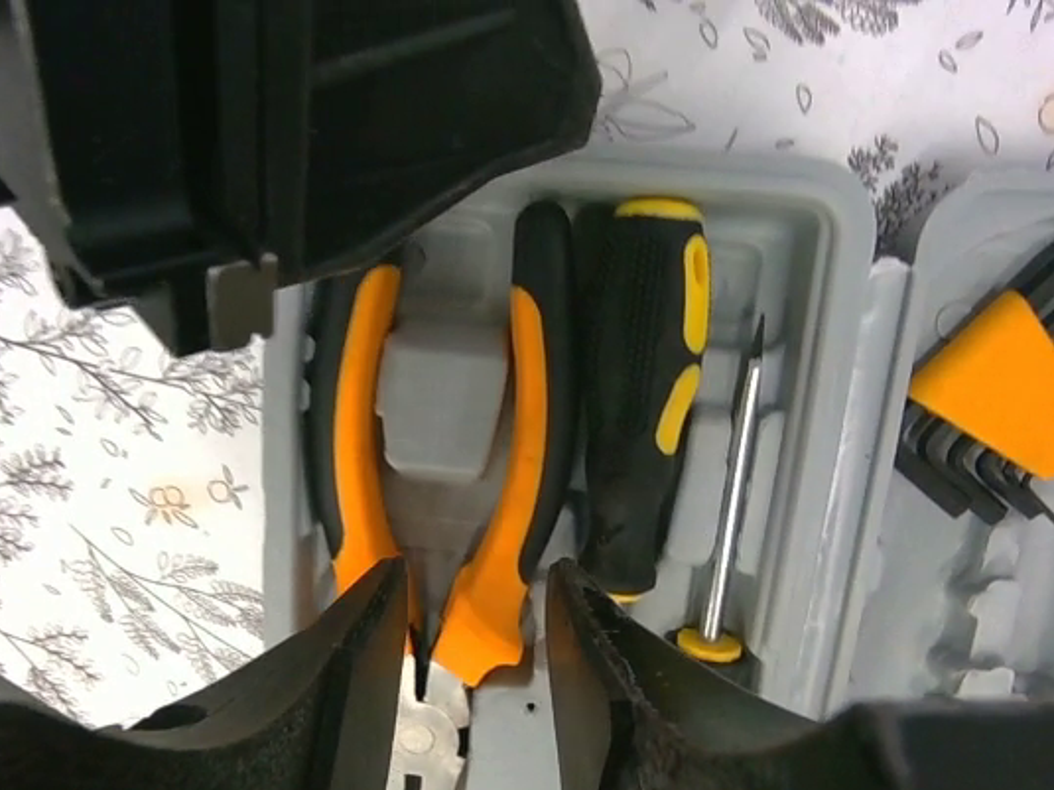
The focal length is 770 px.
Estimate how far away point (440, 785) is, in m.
0.19
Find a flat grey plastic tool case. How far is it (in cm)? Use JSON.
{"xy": [509, 779], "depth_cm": 18.7}
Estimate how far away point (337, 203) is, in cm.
9.9
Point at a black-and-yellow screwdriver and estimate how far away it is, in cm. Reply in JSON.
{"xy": [639, 395], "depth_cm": 15.6}
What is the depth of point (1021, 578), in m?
0.17
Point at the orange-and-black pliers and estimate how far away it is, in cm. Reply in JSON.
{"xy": [357, 424], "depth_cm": 16.8}
